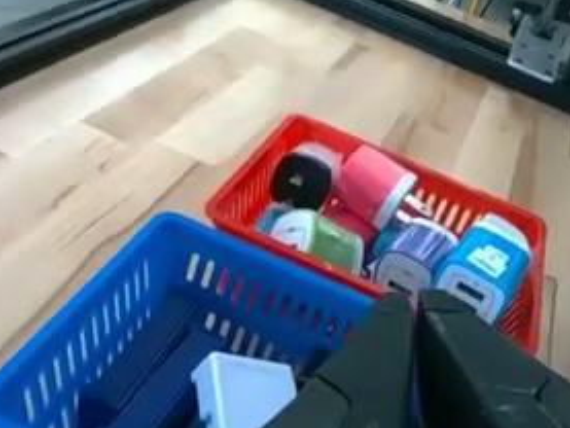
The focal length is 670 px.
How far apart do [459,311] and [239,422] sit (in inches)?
5.52

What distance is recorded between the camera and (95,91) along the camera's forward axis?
1.463 feet

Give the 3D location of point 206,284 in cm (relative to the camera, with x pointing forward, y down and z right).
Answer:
(28.5, 3.0, -3.2)

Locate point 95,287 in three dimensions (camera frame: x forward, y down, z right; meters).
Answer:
(0.238, 0.025, -0.065)

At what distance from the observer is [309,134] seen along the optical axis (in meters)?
0.37

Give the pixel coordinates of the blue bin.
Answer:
[346, 309]

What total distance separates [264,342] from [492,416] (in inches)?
8.76

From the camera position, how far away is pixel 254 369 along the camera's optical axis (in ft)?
0.77

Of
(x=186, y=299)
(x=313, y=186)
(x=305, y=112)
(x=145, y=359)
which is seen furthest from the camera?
(x=305, y=112)

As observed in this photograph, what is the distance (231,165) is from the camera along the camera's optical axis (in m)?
0.42

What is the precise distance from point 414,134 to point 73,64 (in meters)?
0.25

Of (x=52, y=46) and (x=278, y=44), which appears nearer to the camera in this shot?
(x=52, y=46)

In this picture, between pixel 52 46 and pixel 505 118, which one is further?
pixel 505 118

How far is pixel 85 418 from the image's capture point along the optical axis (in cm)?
22.7

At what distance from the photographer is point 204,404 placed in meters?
0.23

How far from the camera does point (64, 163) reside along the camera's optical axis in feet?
1.24

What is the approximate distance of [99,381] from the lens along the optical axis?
23.6 centimetres

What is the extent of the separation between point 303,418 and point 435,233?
25.4 cm
